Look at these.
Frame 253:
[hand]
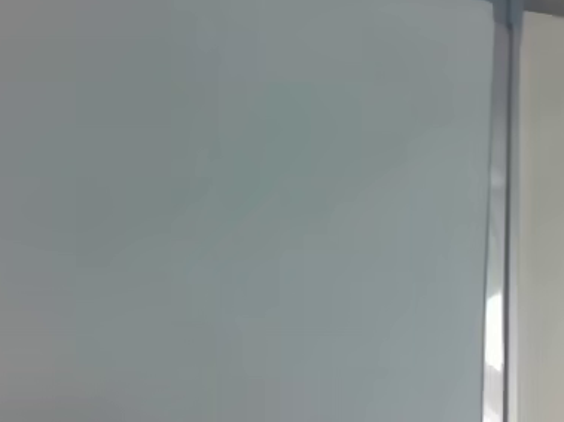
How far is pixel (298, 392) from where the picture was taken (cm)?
49.8 cm
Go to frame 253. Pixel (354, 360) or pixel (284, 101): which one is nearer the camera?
Pixel (354, 360)
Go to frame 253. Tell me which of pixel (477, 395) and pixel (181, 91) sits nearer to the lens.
Pixel (477, 395)
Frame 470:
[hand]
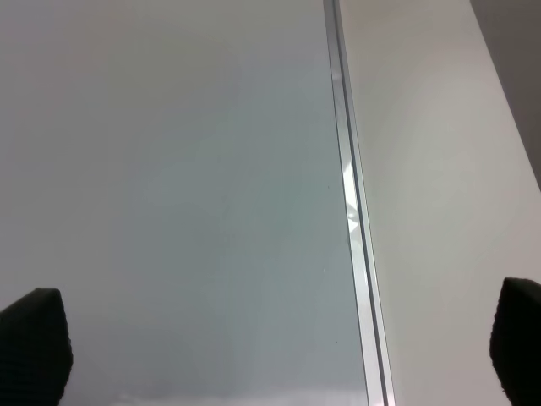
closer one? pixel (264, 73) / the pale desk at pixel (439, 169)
The pale desk at pixel (439, 169)
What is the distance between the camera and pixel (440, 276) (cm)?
43.3 cm
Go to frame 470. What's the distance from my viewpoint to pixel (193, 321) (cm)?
40.4 cm
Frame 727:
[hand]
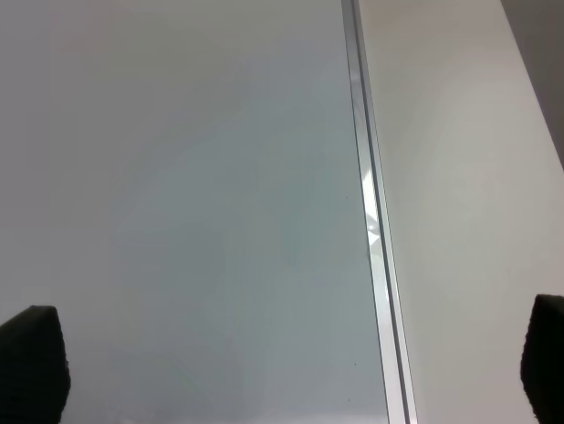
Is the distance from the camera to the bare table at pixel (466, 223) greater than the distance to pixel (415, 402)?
Yes
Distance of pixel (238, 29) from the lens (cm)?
63.2 cm
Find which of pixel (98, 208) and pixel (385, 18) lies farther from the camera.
Pixel (385, 18)
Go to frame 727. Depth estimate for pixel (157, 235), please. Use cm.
46.0 cm
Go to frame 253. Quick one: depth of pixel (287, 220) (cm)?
57.4 cm
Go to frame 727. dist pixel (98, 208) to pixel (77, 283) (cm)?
7.3 cm
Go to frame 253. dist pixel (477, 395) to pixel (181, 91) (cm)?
28.2 cm
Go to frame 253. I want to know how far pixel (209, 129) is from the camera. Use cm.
60.8 cm
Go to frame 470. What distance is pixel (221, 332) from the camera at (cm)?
39.9 cm
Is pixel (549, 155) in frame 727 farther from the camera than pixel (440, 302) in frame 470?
Yes
